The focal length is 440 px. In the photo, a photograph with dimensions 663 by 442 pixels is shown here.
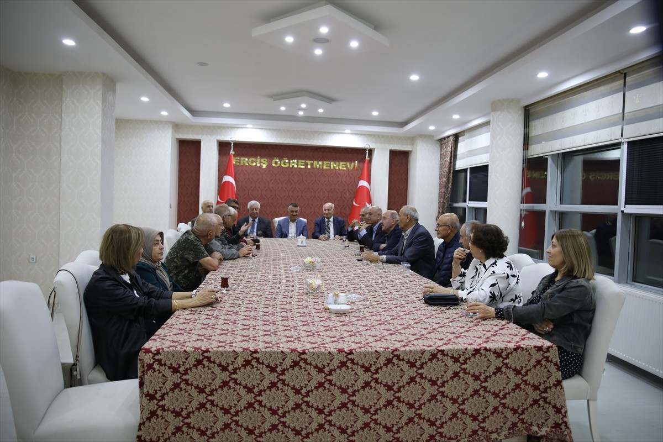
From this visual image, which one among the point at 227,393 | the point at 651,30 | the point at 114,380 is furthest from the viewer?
the point at 651,30

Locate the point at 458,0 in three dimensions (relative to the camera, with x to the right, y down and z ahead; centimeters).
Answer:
(109, -188, 379)

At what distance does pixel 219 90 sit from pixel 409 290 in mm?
5521

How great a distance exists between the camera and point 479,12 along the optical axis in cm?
403

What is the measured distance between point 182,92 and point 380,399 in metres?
6.97

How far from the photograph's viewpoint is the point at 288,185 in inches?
399

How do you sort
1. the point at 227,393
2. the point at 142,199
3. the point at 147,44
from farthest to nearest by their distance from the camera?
the point at 142,199, the point at 147,44, the point at 227,393

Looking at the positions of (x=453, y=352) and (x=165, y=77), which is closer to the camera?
(x=453, y=352)

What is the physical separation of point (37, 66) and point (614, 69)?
256 inches

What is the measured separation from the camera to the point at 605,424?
2.96 meters

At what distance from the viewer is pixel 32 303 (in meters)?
1.83

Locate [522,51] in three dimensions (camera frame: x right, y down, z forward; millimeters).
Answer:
(2155, -1912, 5000)

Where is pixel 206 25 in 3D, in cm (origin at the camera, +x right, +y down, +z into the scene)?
(-127, -198, 451)

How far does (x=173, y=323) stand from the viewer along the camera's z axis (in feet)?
6.66

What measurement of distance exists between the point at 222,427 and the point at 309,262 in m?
2.18

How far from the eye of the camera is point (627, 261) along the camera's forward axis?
15.0ft

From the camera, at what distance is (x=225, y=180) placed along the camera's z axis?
9.65m

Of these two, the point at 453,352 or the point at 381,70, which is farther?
the point at 381,70

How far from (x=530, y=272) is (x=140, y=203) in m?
7.97

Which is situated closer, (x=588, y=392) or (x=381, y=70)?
(x=588, y=392)

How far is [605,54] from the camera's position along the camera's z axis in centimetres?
445

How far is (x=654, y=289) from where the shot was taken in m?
4.21

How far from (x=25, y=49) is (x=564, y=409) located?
574 centimetres
